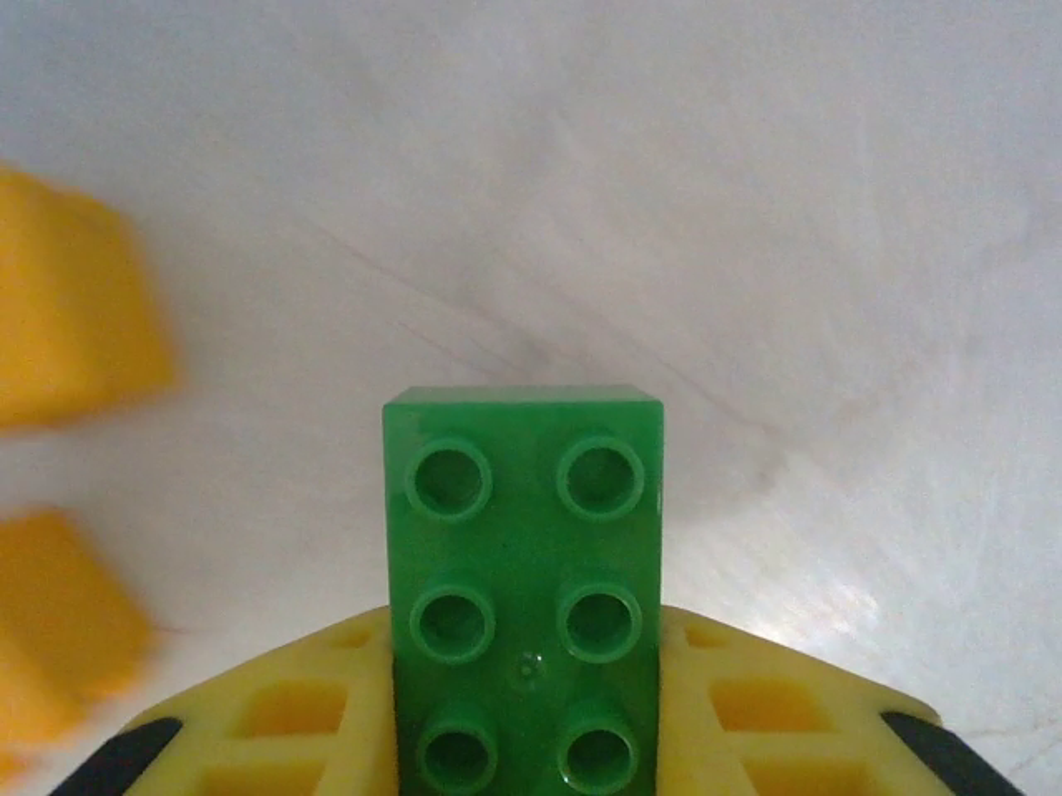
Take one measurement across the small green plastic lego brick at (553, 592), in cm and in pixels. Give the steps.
Real size ≈ 3.0 cm
Edges: (390, 592), (659, 592)
Size in pixels = 659 - 390 = 269 px
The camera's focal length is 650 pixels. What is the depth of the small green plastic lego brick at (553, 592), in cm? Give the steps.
Distance from the camera = focal length · real size / size in pixels = 650 · 3.0 / 269 = 7.2 cm
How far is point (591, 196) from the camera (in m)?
0.135
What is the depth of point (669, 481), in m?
0.137
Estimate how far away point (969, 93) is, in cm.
13.1
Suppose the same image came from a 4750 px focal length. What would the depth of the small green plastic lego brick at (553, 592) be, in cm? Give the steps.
Distance from the camera = focal length · real size / size in pixels = 4750 · 3.0 / 269 = 53.0 cm
